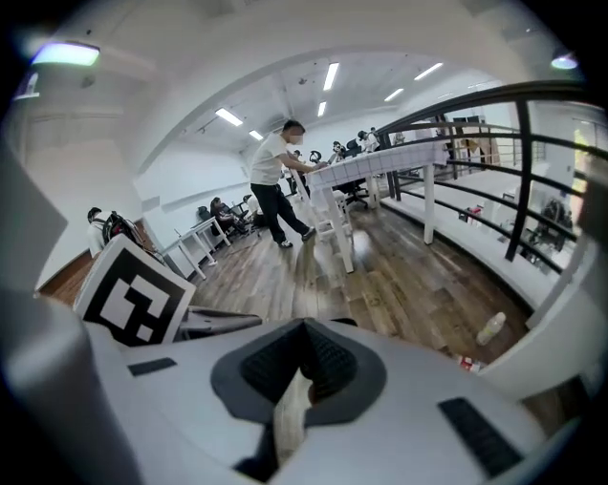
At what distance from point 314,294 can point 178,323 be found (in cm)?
102.3

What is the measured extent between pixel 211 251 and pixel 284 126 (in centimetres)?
311.6

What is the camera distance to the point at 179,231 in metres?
2.46

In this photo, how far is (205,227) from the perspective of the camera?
258.5 centimetres

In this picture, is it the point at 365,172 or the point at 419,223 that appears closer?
the point at 365,172

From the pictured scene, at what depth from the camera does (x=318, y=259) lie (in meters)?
1.41

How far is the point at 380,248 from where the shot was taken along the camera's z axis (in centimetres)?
118.5

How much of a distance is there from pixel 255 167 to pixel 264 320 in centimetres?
150.9

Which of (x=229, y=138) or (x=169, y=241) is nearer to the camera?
(x=169, y=241)

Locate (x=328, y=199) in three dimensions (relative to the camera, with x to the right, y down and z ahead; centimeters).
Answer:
(13.8, -24.7, 79.8)

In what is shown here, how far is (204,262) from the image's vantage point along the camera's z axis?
283.9cm

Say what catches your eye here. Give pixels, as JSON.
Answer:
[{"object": "pale bottle", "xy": [491, 327]}]

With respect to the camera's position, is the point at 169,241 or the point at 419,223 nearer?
the point at 419,223

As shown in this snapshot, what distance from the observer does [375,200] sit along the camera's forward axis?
197.3 cm

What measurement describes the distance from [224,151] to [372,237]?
5.94 meters

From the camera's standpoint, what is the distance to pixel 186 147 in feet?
9.36

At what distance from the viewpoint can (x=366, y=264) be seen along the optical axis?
108.2cm

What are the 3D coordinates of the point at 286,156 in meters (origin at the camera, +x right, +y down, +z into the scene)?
(-0.176, -0.864, 1.323)
